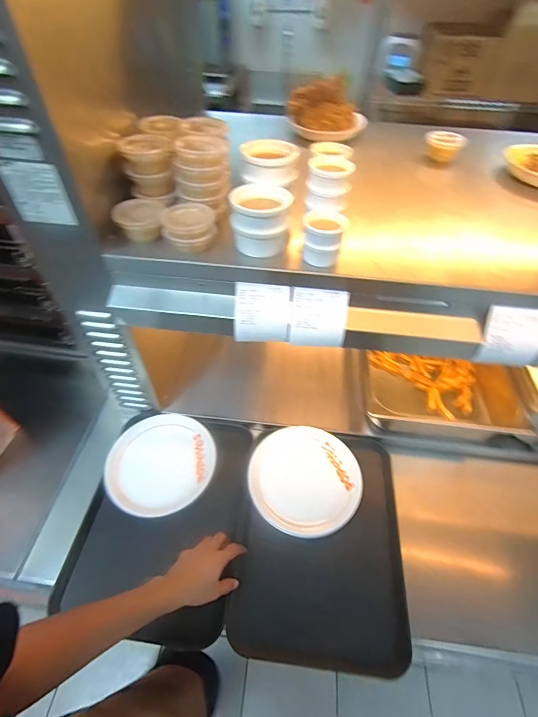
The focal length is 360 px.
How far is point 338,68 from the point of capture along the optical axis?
2009 mm

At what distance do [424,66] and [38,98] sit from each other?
2131 mm

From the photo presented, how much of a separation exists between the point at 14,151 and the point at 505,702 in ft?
5.834

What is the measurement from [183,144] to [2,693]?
26.00 inches

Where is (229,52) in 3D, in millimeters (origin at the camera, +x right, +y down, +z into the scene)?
(-221, -1703, 1995)

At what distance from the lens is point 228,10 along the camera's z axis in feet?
6.024

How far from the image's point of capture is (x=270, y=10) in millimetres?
1907

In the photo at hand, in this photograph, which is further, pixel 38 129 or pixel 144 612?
pixel 144 612

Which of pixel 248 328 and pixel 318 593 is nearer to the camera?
pixel 248 328

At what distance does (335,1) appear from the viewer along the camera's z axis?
1.847 m

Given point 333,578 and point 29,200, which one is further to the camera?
point 333,578

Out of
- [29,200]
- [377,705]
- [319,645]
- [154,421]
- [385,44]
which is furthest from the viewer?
[385,44]

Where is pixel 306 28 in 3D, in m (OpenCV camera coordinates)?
(0.201, -1.761, 1.912)

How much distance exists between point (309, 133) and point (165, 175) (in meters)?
0.419

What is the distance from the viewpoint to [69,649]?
0.402 m

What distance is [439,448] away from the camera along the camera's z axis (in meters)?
0.852

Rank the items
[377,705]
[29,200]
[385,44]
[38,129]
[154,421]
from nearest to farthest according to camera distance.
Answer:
[38,129]
[29,200]
[154,421]
[377,705]
[385,44]

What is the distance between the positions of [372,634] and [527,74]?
2.299 metres

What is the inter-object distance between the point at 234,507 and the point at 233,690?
89.2 cm

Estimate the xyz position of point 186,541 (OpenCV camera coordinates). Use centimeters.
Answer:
(-15.2, 33.7, 65.9)

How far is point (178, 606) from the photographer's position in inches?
20.08

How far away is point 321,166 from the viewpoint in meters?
0.476

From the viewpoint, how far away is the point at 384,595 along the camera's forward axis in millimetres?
610
